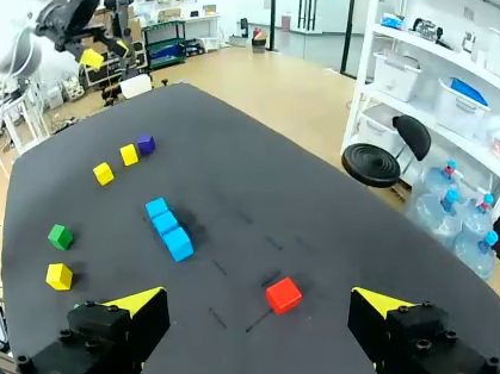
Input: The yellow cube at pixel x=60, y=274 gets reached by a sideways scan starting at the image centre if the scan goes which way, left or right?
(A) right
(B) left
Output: (B) left
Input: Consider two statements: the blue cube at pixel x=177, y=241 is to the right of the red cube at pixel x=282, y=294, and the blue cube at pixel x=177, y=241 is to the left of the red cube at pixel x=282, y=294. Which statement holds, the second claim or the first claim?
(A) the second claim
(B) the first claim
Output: (A) the second claim
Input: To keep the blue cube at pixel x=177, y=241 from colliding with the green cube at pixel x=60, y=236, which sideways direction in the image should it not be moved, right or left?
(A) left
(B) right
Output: (A) left
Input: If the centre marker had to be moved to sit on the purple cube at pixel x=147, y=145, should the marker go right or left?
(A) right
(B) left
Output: (B) left
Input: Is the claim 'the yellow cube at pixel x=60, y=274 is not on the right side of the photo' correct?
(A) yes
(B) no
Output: (A) yes
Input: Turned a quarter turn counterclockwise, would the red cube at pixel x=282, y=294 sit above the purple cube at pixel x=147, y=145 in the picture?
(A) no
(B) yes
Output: (B) yes
